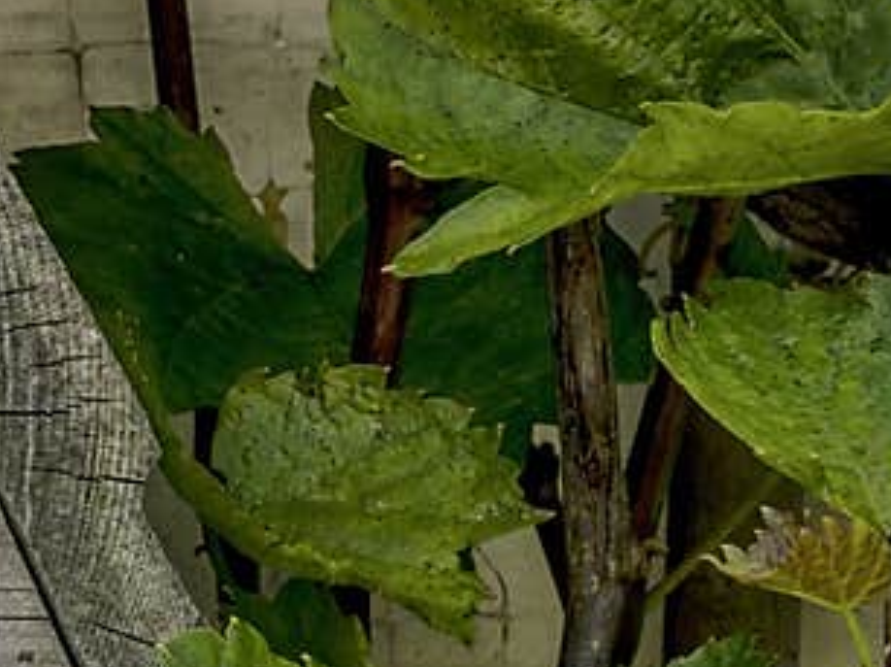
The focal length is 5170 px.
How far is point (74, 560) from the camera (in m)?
0.787
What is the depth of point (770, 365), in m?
0.755
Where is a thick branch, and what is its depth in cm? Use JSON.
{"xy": [592, 461], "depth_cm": 86.8}
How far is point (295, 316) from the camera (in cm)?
92.7
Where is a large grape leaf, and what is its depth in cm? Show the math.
Position in the image: (263, 295)
Opposite edges: (30, 202), (642, 377)
Apparent size = √((642 - 30)² + (377 - 202)²) = 637 px
True size ≈ 11.4 cm
Depth = focal length × true size / apparent size = 5170 × 11.4 / 637 = 92.5 cm
